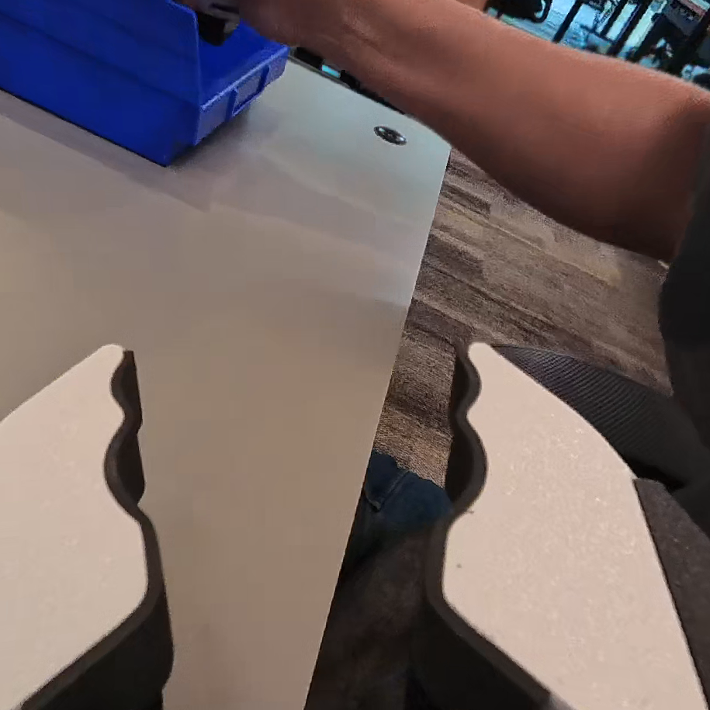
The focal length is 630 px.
I want to know how far the bin at pixel (9, 12) is from the camera.
[a] 10.6 inches
[b] 15.1 inches
b

how far away is the spot at (509, 309) from the camera in this shot
[a] 49.6 inches
[b] 30.7 inches
[c] 19.0 inches
[d] 80.2 inches
d

Tell me if the spot at (171, 224) is beyond 30 inches from the camera.
[a] Yes
[b] No
b

what is distance of the spot at (356, 192) to the camera
[a] 13.1 inches
[b] 8.4 inches
[c] 31.7 inches
[d] 20.4 inches
d

How far is the spot at (322, 71) away from the bin at pixel (9, 12)?
[a] 15.3 inches
[b] 28.9 inches
b

depth check: the spot at (507, 448) beyond the spot at (287, 357)?
[a] No
[b] Yes
a

Let me know the depth of the spot at (322, 71).
[a] 21.4 inches
[b] 41.5 inches
b

